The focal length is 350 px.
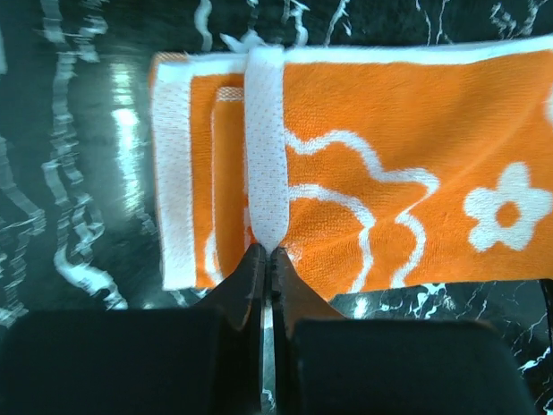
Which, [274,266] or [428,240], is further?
[428,240]

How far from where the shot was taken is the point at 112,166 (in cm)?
17.1

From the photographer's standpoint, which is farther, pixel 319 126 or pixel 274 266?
pixel 319 126

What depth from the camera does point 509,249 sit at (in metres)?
0.193

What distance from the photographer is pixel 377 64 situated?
0.516 feet

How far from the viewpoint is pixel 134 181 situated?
17.6 centimetres

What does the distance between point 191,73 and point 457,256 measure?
165mm

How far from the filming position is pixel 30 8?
139 mm

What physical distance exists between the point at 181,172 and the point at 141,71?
0.048 metres

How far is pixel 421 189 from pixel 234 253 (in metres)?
0.096

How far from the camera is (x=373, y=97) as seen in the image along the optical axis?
15.8 cm

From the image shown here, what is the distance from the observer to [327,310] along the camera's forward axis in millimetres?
82

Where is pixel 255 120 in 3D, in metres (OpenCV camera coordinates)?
(-0.009, -0.036, 0.144)

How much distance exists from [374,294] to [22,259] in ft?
0.696

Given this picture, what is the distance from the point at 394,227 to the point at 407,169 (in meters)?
0.030

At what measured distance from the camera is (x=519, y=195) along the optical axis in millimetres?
182

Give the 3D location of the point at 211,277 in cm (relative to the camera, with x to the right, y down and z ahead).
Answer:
(-3.5, 3.8, 18.6)

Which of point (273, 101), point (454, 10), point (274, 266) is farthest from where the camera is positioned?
point (454, 10)

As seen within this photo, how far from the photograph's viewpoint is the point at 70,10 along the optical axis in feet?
0.464

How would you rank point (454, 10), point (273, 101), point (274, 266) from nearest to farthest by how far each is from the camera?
point (274, 266), point (273, 101), point (454, 10)

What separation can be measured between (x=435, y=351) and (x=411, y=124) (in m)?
0.149

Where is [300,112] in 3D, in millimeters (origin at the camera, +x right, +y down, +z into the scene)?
(10, -41, 149)
